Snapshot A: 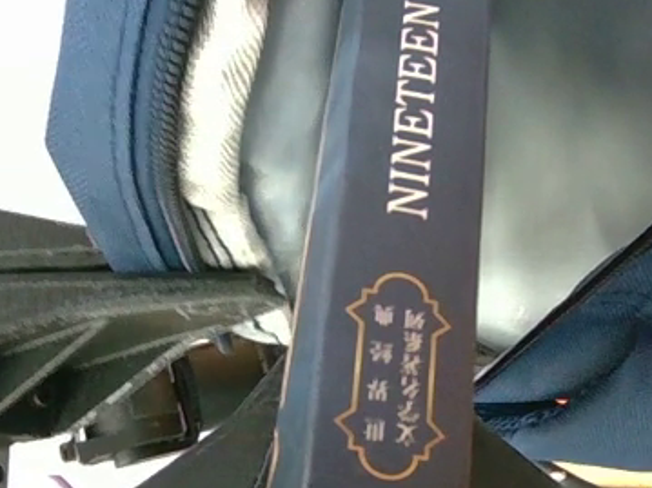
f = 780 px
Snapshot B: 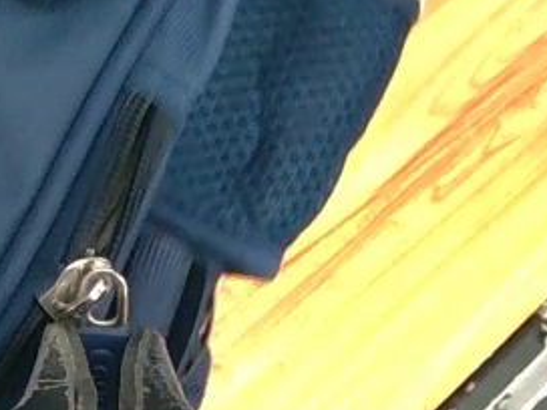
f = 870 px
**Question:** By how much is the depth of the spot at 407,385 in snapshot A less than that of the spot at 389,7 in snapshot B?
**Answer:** 11.0 cm

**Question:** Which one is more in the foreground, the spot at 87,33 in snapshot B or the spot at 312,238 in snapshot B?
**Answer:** the spot at 87,33 in snapshot B

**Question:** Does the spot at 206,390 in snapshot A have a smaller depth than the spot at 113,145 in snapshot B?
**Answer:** no

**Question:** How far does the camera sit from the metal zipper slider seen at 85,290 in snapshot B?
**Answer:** 12.7 cm

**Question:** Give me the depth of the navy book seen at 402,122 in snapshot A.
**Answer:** 8.7 cm

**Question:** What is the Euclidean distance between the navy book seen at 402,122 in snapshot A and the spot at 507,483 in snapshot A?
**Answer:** 4.2 cm

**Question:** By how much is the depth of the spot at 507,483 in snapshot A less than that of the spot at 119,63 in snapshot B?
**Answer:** 5.8 cm

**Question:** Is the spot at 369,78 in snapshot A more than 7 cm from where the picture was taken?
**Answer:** yes

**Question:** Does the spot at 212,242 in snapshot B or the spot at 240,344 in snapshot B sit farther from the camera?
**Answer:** the spot at 240,344 in snapshot B

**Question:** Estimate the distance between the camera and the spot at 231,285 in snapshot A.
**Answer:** 16.4 cm

